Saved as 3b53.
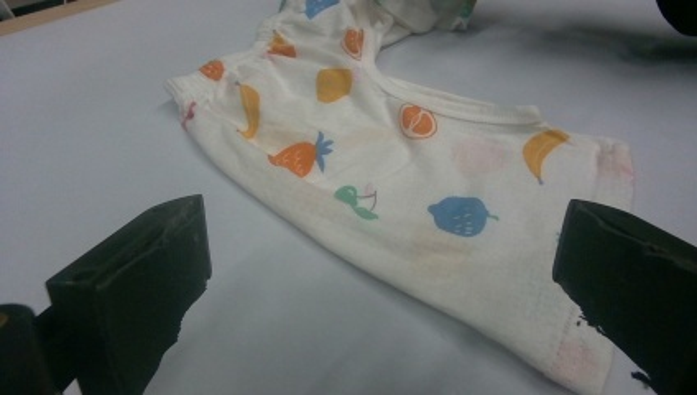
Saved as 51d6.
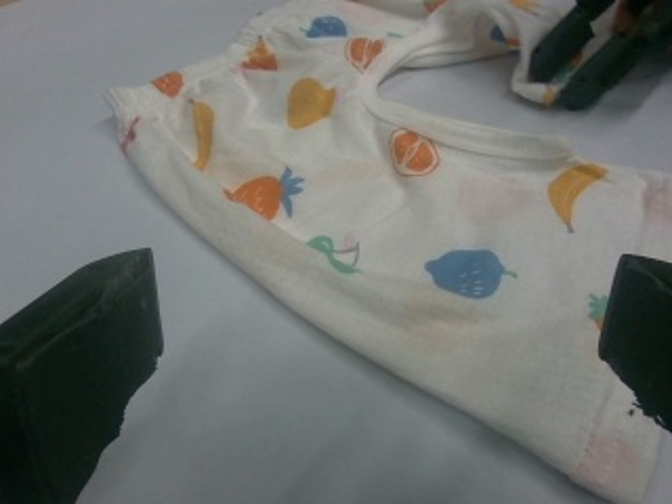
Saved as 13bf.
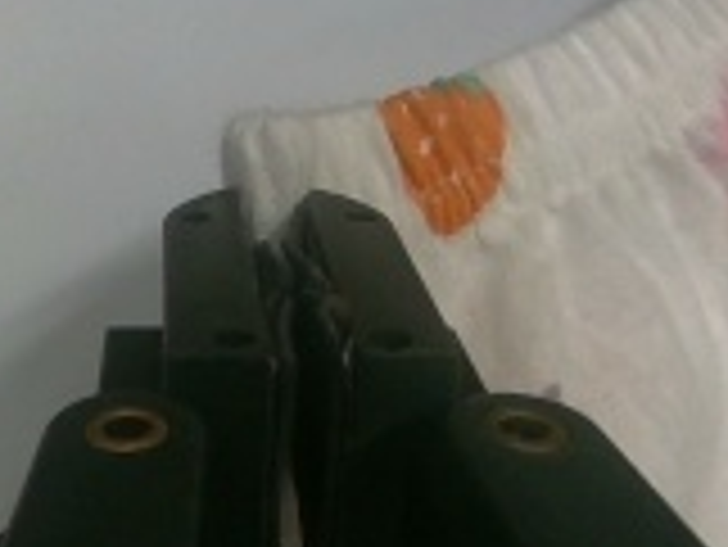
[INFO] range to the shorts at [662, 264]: 0.152 m
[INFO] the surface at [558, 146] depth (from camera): 0.159 m
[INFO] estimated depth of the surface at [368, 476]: 0.083 m
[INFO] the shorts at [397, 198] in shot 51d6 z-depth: 0.210 m
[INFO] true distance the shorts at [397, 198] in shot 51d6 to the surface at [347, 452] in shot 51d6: 0.114 m
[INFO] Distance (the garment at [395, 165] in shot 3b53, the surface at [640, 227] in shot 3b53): 0.141 m
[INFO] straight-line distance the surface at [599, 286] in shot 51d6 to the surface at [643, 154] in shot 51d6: 0.101 m
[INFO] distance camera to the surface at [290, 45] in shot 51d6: 0.283 m
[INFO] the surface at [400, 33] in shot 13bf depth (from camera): 0.179 m
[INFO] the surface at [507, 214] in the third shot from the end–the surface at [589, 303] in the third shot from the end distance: 0.111 m
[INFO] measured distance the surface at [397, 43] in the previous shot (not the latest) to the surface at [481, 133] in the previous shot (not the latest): 0.086 m
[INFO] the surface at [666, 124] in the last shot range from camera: 0.170 m
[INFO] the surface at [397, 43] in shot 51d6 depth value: 0.280 m
